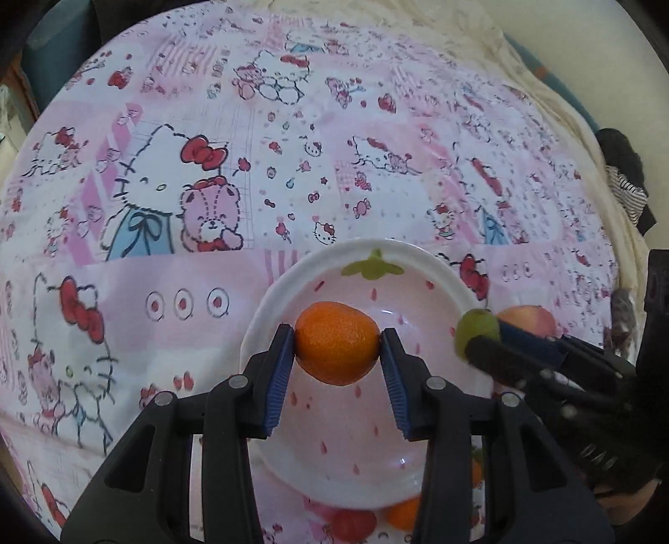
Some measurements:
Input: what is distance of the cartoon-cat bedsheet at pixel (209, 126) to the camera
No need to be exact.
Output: Roughly 7 inches from the viewpoint.
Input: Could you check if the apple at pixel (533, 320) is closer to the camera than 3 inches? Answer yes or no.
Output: No
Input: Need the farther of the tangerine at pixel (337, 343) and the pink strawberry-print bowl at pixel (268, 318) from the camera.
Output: The pink strawberry-print bowl is the more distant one.
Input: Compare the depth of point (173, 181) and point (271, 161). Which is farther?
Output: Point (271, 161).
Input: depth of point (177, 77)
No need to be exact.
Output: Somewhere near 7 inches.
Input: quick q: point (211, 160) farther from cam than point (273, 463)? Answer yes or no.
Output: Yes
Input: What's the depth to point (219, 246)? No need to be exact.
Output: Approximately 6 inches.
